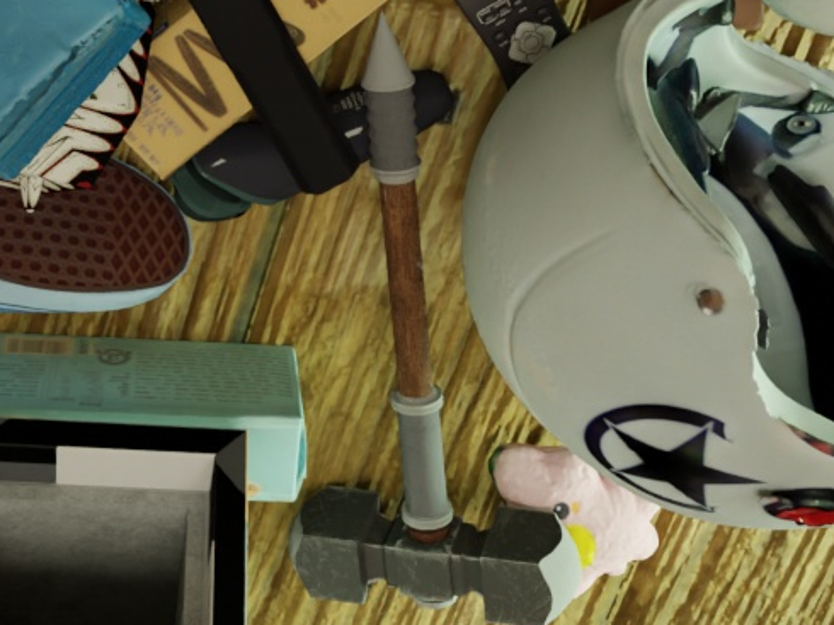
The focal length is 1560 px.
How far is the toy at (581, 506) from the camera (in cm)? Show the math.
Endpoints: (514, 444), (619, 575)
True span ≈ 9.0 cm
Span in the image = √((619 - 514)² + (575 - 444)²) = 168 px
Depth = focal length · true span / span in the image = 1560 · 9.0 / 168 = 83.6 cm
